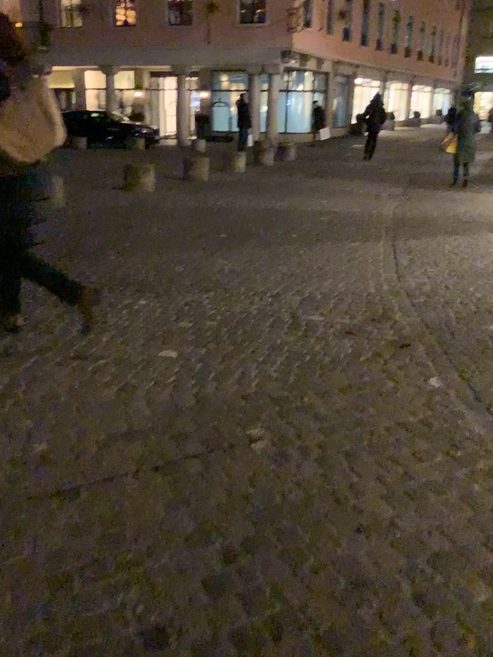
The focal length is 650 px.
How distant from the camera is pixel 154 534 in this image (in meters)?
1.97

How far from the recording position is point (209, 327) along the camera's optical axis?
12.7 feet

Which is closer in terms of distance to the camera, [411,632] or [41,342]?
[411,632]

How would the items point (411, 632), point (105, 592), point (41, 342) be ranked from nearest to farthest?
1. point (411, 632)
2. point (105, 592)
3. point (41, 342)

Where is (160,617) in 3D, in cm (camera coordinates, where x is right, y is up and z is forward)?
(-22, -74, 165)

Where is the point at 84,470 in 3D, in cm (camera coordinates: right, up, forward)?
(-59, -52, 233)

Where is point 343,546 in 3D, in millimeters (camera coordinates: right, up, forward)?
(290, -652, 1927)

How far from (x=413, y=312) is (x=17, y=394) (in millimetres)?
2553

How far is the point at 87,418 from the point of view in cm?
272

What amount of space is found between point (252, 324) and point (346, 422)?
136 centimetres

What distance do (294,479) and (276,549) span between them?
1.31ft

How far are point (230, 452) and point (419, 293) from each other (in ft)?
8.80

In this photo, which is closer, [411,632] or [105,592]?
[411,632]

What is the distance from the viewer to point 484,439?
260 centimetres

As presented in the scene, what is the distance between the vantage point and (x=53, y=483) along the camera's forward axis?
88.4 inches

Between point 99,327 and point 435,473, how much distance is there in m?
2.23

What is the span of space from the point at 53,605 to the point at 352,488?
1045mm

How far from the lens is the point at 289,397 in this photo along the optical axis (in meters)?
2.94

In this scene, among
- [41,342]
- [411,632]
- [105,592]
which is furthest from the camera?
[41,342]

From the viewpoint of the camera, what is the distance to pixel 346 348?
11.7ft

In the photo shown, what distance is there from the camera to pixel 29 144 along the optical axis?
3061 mm

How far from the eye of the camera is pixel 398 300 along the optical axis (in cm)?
454
